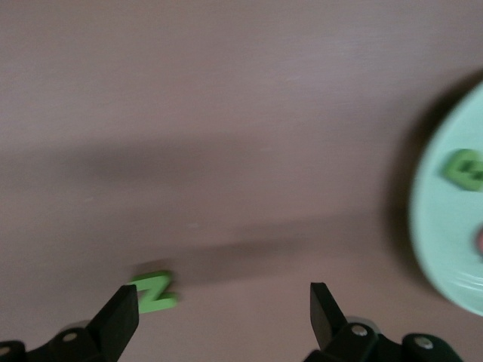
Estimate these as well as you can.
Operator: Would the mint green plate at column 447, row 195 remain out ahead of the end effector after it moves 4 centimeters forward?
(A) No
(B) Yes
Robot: (B) Yes
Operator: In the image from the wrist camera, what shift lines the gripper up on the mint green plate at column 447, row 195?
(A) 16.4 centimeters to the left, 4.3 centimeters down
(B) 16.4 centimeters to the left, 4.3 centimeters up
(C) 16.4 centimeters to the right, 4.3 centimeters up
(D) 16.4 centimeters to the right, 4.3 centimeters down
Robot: (C) 16.4 centimeters to the right, 4.3 centimeters up
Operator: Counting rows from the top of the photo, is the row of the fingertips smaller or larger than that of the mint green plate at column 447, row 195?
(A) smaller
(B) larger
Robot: (B) larger
